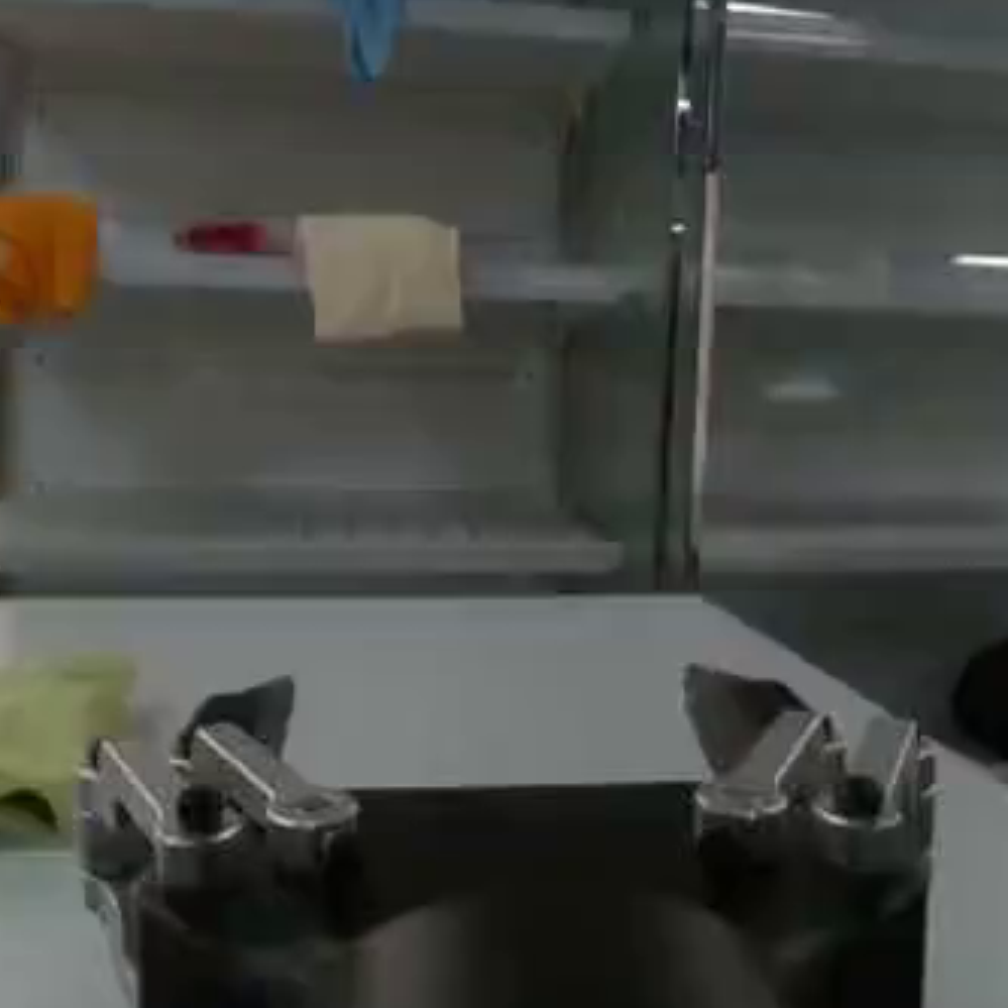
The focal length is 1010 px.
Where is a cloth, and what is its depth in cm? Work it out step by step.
Pixel: (382, 261)
Opposite edges: (305, 279), (460, 272)
Size in the image = sqrt((460 - 305)^2 + (279 - 272)^2) = 155 px
True size: about 19.5 cm
Distance from the camera = focal length * true size / size in the image = 1010 * 19.5 / 155 = 127.1 cm
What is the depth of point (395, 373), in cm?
164.6
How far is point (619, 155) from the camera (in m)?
1.410
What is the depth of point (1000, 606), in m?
1.764
